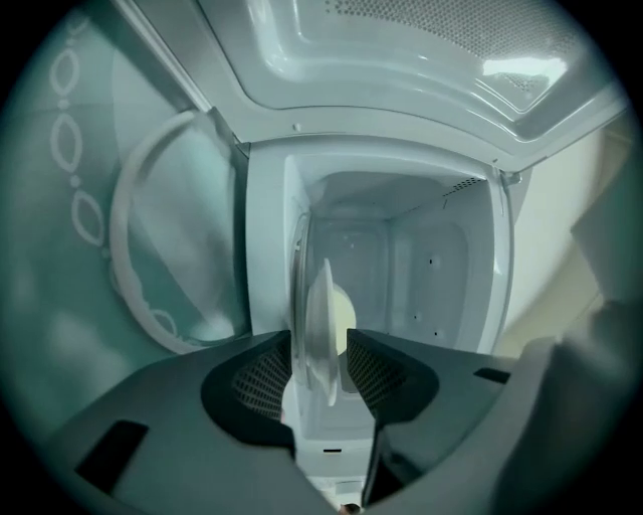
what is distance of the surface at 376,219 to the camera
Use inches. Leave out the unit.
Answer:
13.1
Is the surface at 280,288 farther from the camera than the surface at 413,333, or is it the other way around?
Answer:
surface at 413,333
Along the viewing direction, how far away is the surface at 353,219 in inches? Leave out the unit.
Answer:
13.3
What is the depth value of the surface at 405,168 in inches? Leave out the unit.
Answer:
4.1
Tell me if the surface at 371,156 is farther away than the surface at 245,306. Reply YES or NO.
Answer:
NO
